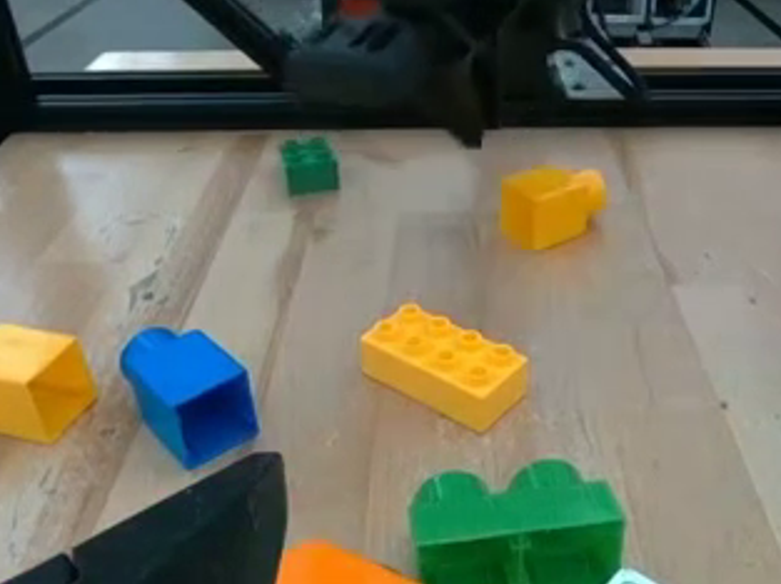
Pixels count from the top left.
Question: Suppose another picture is butted against this photo's right edge. Is the blue brick at (188, 378) nearer that shared border than the opposite edge?
a. yes b. no
Answer: b. no

Question: If one person said the yellow brick at (430, 360) is left of the blue brick at (188, 378) and another said the blue brick at (188, 378) is left of the yellow brick at (430, 360), which claim would be right, the first claim or the second claim?
a. the second claim b. the first claim
Answer: a. the second claim

